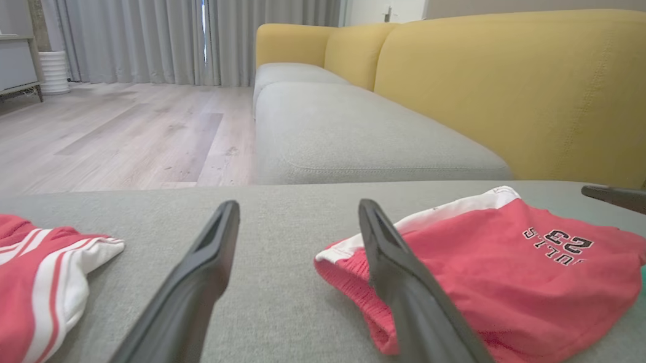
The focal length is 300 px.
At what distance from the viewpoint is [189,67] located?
3.255 metres

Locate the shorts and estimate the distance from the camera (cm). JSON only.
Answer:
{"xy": [488, 257], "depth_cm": 25.5}

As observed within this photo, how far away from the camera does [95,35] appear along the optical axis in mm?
2910

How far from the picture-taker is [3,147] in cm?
133.5

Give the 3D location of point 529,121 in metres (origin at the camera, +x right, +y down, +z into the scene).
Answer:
(0.481, -0.139, 0.732)

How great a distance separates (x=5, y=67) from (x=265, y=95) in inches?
78.27

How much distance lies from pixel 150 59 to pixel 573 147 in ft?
12.110

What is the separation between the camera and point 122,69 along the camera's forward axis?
3.101 m

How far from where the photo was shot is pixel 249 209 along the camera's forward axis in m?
0.343

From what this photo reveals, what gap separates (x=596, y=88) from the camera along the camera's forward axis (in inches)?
24.26

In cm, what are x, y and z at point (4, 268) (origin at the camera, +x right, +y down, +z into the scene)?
(-21.8, 6.0, 17.9)

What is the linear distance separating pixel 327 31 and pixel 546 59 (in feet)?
7.288

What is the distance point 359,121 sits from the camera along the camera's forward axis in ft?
2.631

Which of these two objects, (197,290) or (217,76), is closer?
(197,290)

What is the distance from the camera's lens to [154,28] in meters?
3.032

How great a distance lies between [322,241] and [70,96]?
3.160 m

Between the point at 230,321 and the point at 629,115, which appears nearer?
the point at 230,321

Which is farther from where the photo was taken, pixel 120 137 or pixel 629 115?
pixel 120 137
